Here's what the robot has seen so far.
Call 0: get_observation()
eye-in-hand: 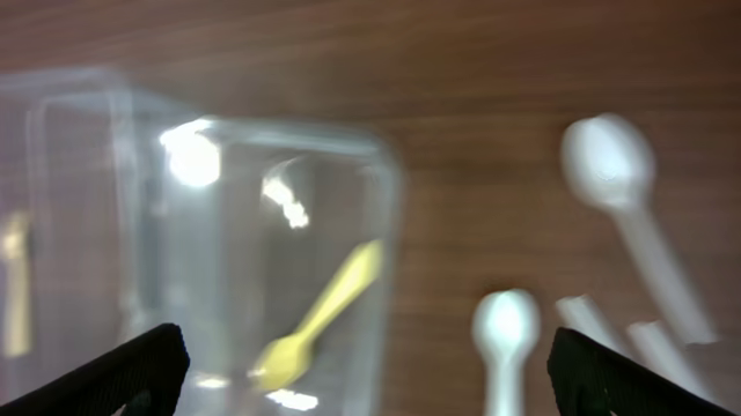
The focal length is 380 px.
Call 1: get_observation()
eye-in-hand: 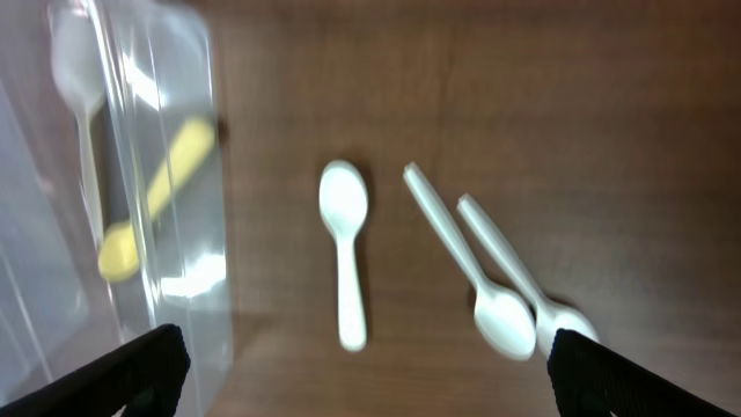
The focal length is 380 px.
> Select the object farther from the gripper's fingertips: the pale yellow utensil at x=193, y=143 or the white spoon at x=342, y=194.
pale yellow utensil
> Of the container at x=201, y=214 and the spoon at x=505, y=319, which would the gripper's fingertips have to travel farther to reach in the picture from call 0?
container
